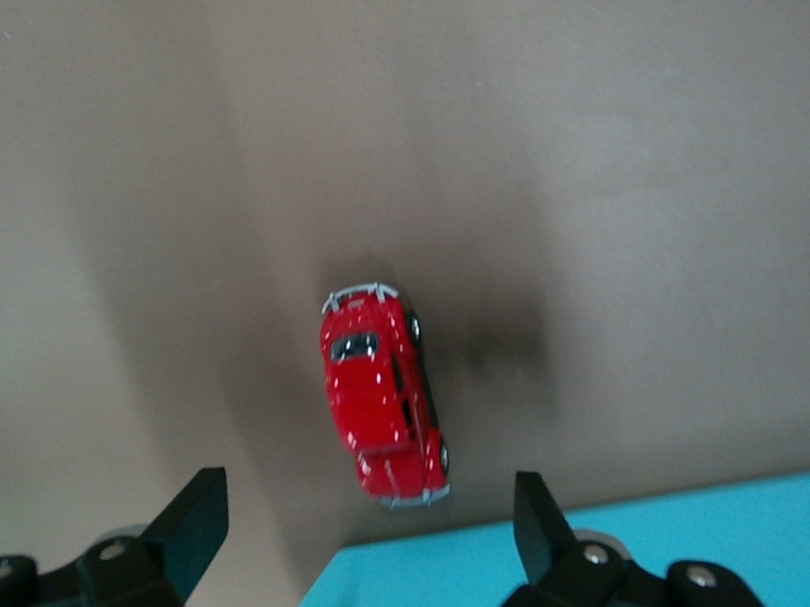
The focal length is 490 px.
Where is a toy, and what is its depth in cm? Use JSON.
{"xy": [377, 391], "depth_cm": 21.6}
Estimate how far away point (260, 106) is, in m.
0.238
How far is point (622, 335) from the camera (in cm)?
22.5
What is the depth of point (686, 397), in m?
0.224
